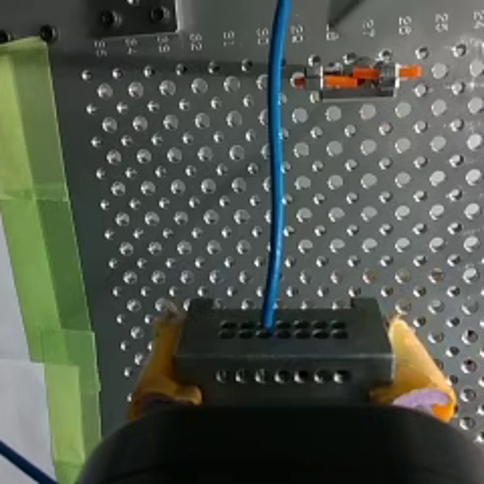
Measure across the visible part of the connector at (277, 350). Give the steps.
Physical size ≈ 4.0 cm
Edges: (176, 350), (390, 350)
Size in pixels = 390 − 176 = 214 px
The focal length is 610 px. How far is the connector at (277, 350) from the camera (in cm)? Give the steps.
Distance = focal length × physical size ÷ size in pixels = 610 × 4.0 ÷ 214 = 11.4 cm
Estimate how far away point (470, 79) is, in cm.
33.9
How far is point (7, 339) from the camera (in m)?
0.439
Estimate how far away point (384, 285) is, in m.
0.381
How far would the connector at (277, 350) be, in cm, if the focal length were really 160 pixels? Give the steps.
Distance = focal length × physical size ÷ size in pixels = 160 × 4.0 ÷ 214 = 3.0 cm
